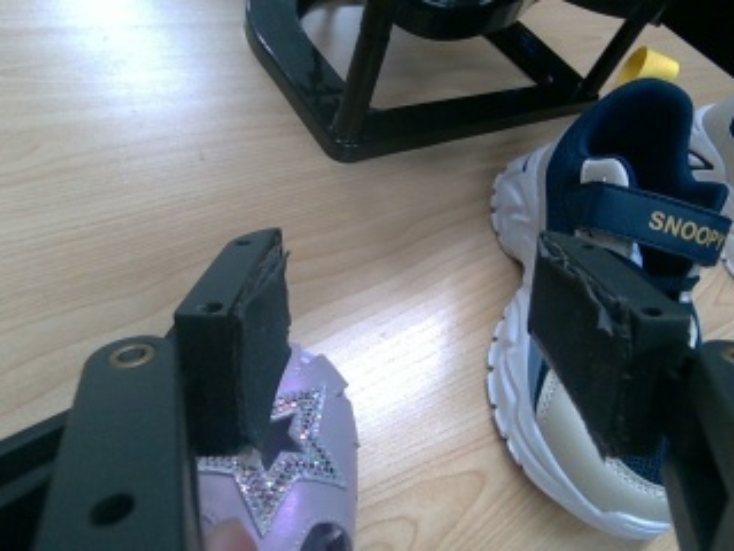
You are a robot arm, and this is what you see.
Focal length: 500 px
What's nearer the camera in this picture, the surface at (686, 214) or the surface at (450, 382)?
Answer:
The surface at (686, 214).
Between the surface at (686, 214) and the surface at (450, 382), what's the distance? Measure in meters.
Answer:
They're about 0.120 meters apart.
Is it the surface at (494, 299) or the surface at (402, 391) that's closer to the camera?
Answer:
Closer: the surface at (402, 391)
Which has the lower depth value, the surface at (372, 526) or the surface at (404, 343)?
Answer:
It's the surface at (372, 526).
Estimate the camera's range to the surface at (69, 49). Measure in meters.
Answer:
About 0.294 meters.
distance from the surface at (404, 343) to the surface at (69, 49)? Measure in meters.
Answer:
Roughly 0.260 meters in a straight line.
